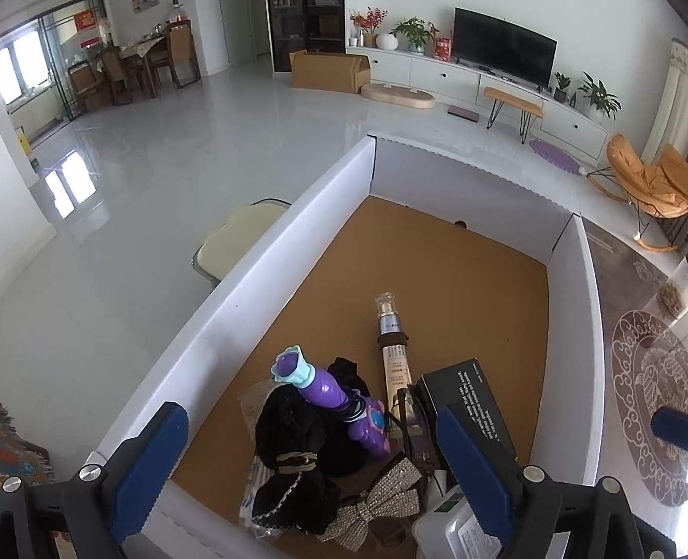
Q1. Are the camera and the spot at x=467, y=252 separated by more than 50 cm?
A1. No

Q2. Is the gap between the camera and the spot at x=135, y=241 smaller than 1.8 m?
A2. Yes

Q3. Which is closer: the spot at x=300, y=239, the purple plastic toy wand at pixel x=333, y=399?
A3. purple plastic toy wand at pixel x=333, y=399

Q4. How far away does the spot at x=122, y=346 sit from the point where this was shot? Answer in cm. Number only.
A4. 90.5

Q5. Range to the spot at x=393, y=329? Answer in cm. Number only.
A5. 25.8

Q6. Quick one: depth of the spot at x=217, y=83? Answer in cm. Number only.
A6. 283.7

